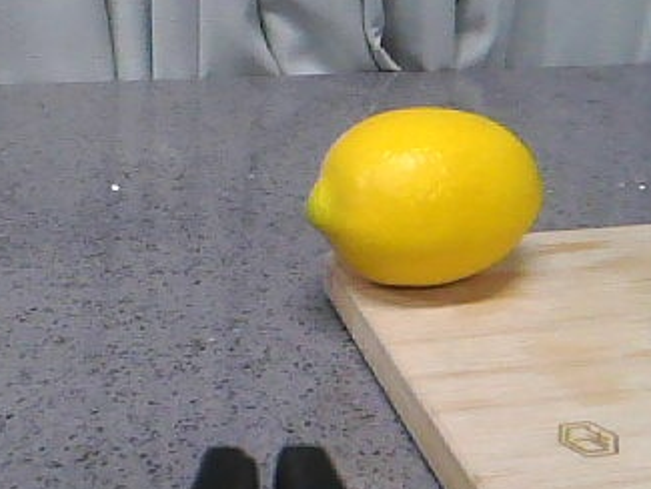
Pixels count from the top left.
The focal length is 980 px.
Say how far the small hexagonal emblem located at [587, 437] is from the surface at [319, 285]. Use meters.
0.147 m

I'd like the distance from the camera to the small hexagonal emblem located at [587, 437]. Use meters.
0.290 m

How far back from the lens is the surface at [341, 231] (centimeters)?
34.4 cm

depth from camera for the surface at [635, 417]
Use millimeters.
301 mm

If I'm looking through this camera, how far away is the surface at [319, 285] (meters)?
0.408 m

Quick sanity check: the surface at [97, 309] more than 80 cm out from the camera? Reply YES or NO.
NO

